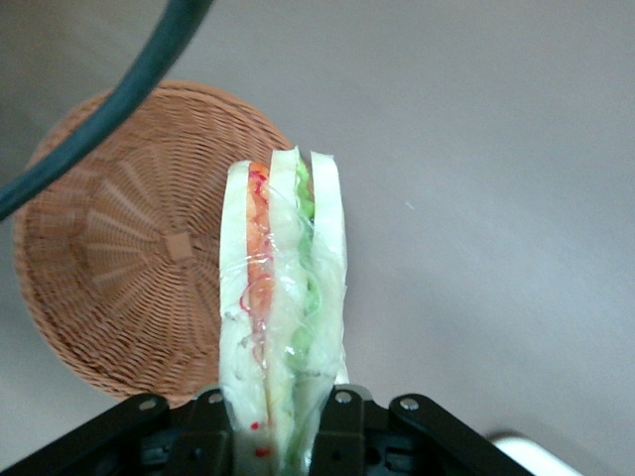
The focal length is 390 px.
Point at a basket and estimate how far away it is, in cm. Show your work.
Position in the image: (130, 258)
Edge pixels: (88, 382), (185, 82)
Size in the image = √((185 − 88)² + (382 − 82)²) = 315 px
Physical size ≈ 28.6 cm
Distance = focal length × physical size / size in the image = 390 × 28.6 / 315 = 35.4 cm
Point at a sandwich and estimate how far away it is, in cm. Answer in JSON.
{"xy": [283, 308], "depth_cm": 12.2}
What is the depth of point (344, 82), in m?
0.363
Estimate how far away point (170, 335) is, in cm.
38.6
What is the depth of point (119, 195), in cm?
38.3
